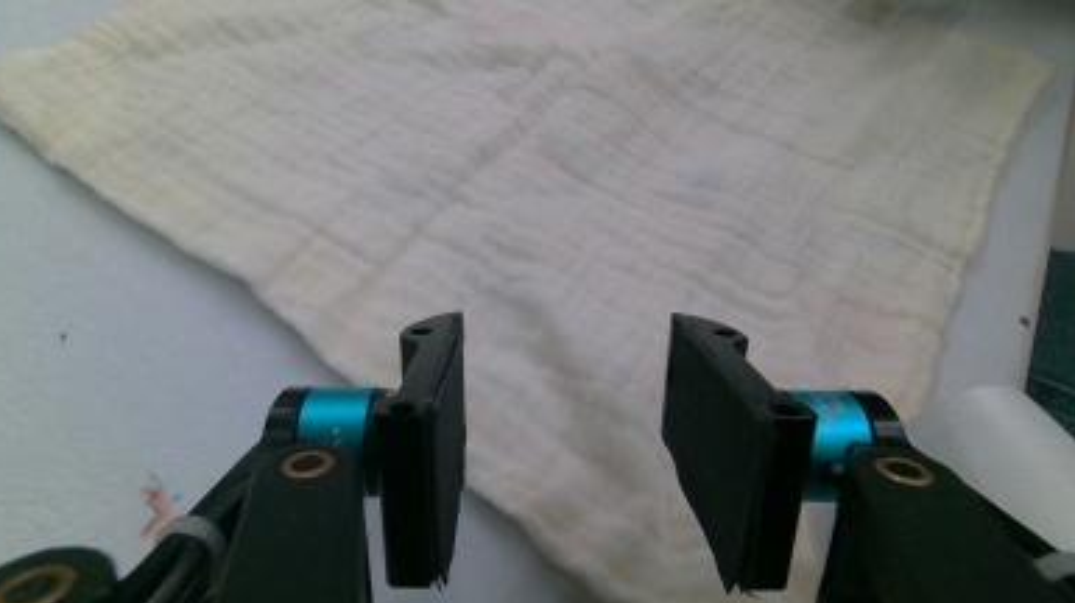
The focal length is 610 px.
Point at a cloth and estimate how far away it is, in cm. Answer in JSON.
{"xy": [571, 168], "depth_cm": 19.9}
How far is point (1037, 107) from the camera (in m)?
0.25
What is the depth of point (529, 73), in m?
0.23
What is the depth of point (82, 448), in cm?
12.8
